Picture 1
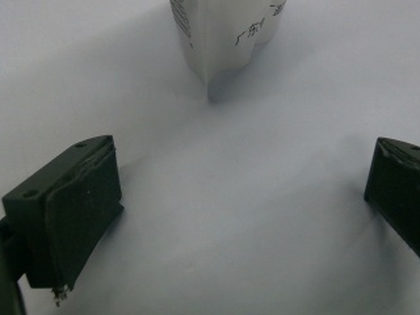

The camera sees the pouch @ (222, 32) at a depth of 9.4 centimeters.
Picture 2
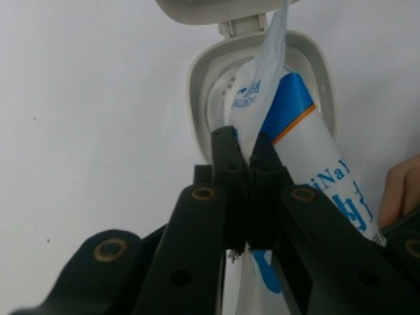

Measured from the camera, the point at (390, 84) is 24.0 centimeters away.
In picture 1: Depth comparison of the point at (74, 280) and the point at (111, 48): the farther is the point at (111, 48).
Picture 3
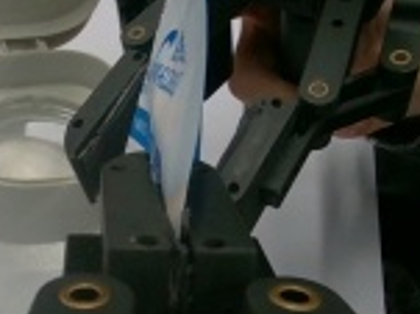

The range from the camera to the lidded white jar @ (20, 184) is 20.7 centimeters.
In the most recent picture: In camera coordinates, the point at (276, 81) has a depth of 23.3 centimeters.
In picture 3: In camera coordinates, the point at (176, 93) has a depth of 10.9 centimeters.
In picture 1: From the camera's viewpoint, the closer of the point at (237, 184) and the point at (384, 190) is the point at (384, 190).
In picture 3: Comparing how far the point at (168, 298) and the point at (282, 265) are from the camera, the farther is the point at (282, 265).
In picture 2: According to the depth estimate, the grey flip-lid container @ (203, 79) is 15.8 centimeters from the camera.
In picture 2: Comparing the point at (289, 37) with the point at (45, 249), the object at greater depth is the point at (45, 249).
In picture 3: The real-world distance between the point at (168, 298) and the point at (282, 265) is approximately 27.3 centimeters.
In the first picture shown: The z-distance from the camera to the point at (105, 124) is 11.5 centimeters.
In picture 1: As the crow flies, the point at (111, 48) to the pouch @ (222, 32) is 6.2 centimeters.
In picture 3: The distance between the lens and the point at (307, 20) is 21.5 centimeters.
